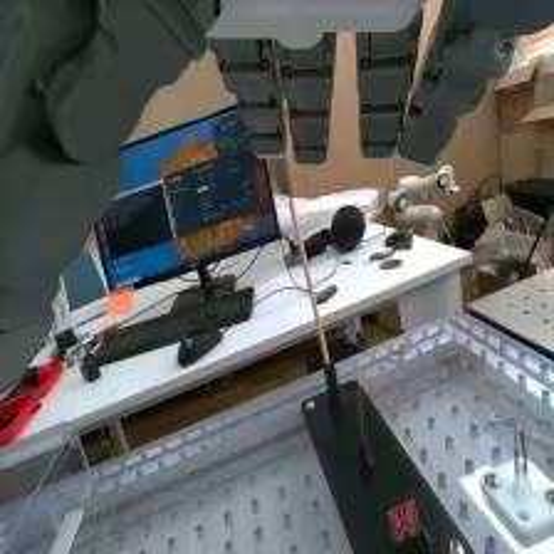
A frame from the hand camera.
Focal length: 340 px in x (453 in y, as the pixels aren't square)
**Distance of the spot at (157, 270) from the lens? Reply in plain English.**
The z-distance from the camera to the spot at (157, 270) is 102.8 cm.

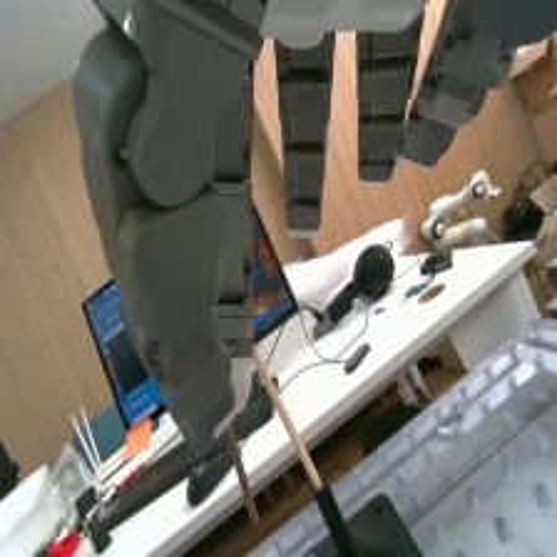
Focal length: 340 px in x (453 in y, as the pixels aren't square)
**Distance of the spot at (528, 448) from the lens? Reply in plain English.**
The z-distance from the camera to the spot at (528, 448) is 19.7 cm.

